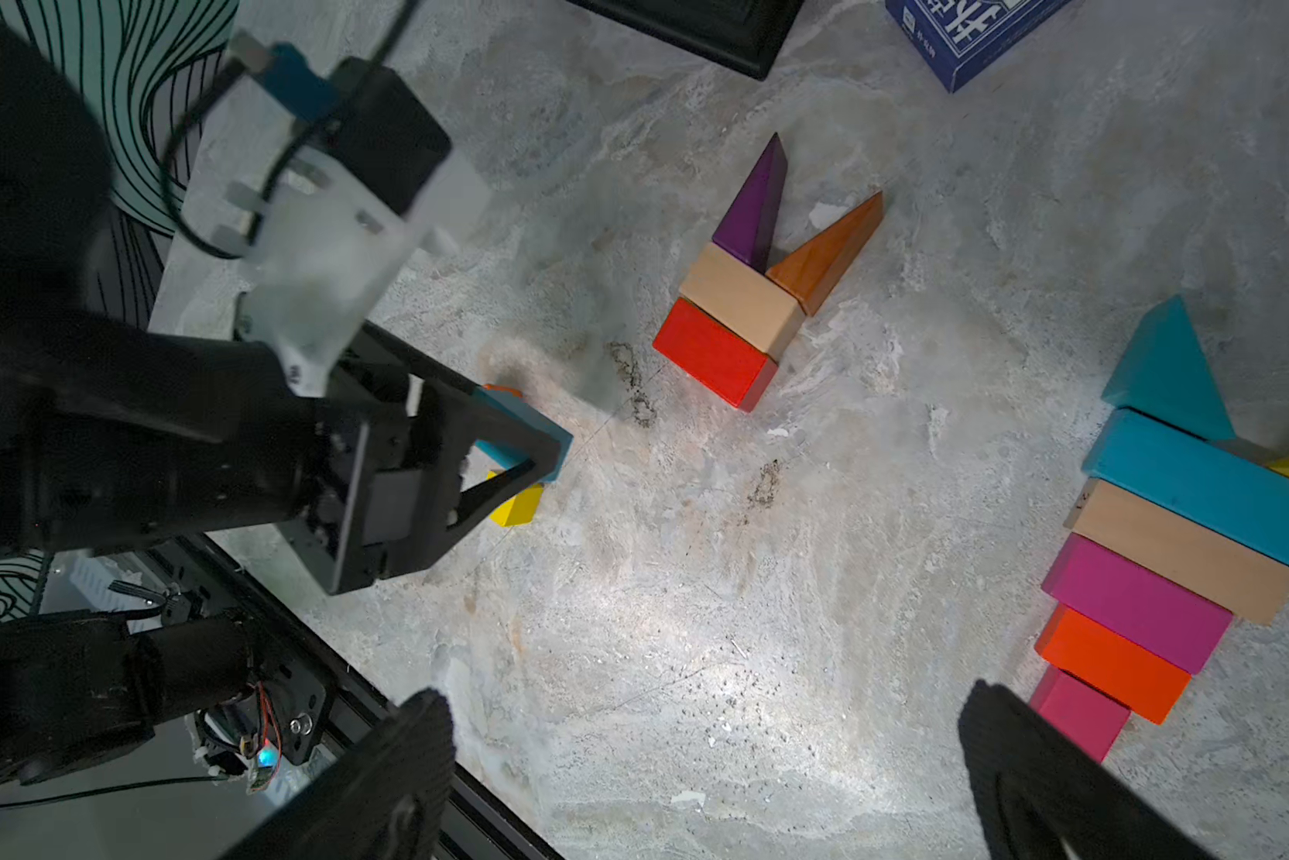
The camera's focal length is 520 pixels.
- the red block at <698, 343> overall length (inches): 2.5
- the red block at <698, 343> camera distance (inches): 10.9
